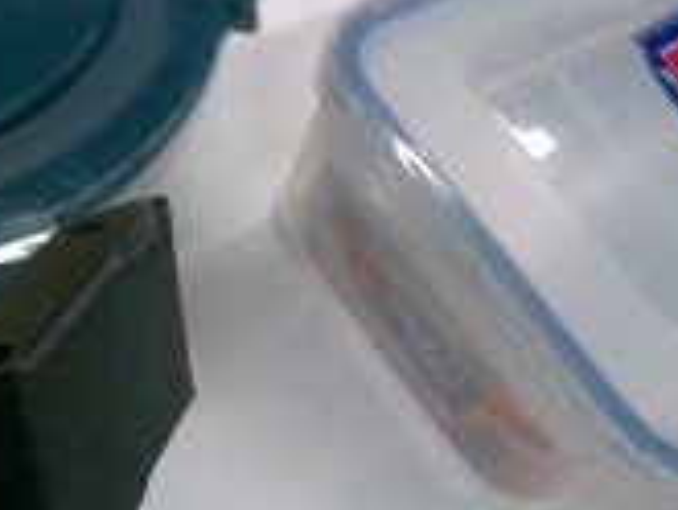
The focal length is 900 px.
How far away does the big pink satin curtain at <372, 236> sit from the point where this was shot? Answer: No big pink satin curtain in view, so I can't say.
